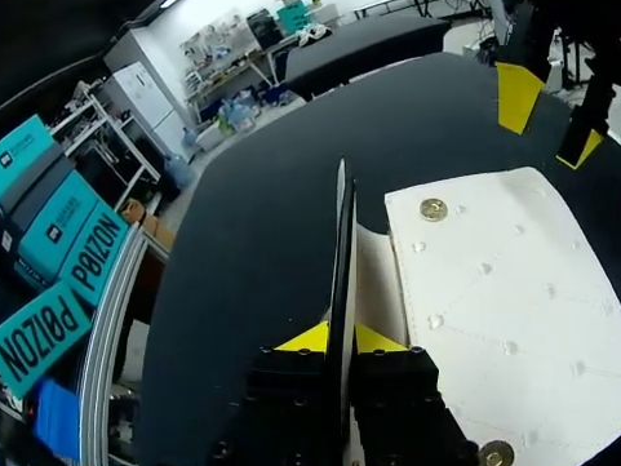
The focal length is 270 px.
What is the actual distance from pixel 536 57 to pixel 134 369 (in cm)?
131.5

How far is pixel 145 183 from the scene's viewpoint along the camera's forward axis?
3223 mm

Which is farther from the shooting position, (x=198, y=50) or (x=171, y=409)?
(x=198, y=50)

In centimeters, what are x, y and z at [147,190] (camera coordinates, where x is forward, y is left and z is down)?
(327.5, 226.8, -56.9)

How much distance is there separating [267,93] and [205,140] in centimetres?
119.2

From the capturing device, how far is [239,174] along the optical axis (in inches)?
20.88

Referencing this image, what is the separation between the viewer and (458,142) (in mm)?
285

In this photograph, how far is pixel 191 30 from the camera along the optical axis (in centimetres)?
357.8

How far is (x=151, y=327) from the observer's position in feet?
1.20

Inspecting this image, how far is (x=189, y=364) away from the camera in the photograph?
0.910ft

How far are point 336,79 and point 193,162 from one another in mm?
3555

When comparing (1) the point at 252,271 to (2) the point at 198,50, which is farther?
(2) the point at 198,50

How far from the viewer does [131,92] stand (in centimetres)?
293.9

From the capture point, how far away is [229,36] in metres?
3.77

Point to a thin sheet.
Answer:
(344,245)

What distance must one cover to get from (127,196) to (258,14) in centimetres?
341.2

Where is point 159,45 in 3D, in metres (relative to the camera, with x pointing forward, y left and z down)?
(3.623, 2.947, -3.410)

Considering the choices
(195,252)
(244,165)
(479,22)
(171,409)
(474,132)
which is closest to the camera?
(171,409)
